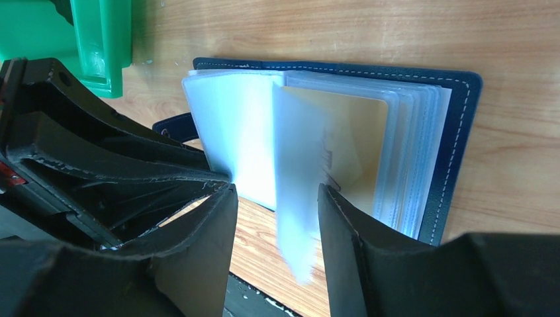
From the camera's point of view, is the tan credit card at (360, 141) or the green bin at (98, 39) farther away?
green bin
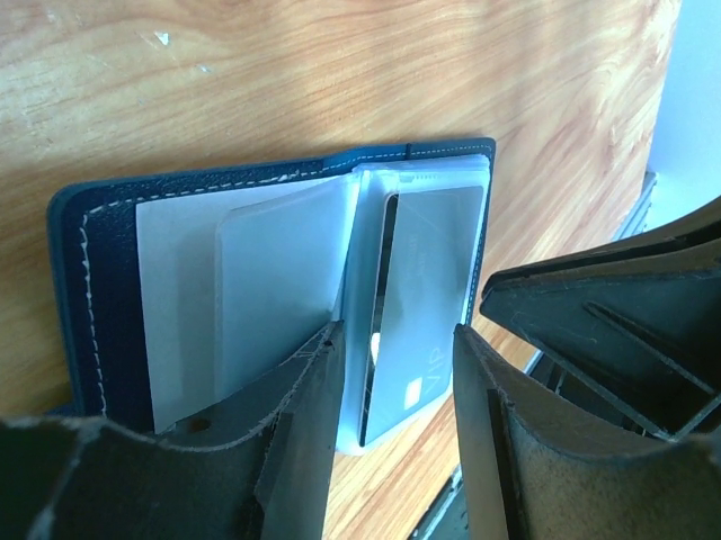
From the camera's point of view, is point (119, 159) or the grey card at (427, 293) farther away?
grey card at (427, 293)
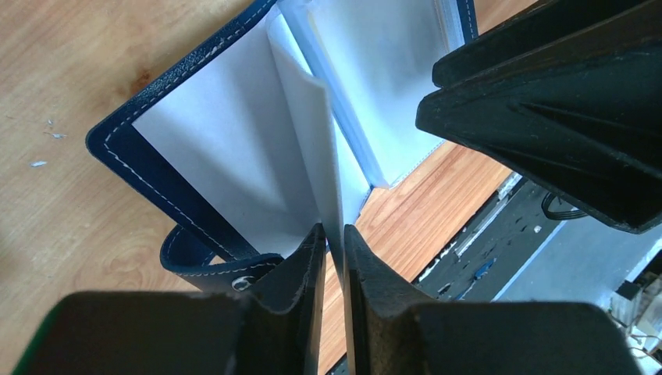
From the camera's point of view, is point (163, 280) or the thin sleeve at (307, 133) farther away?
point (163, 280)
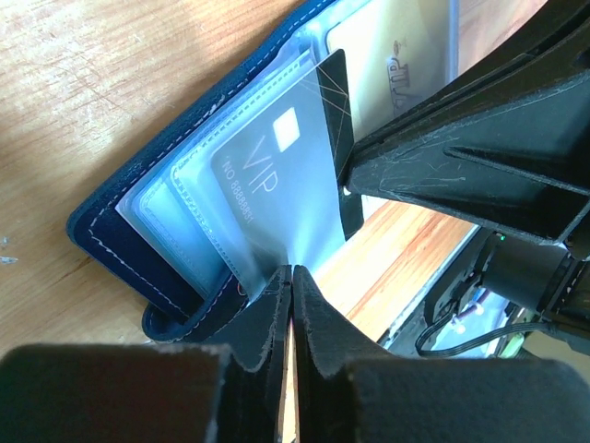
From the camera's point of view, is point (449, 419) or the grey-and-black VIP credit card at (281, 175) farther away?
grey-and-black VIP credit card at (281, 175)
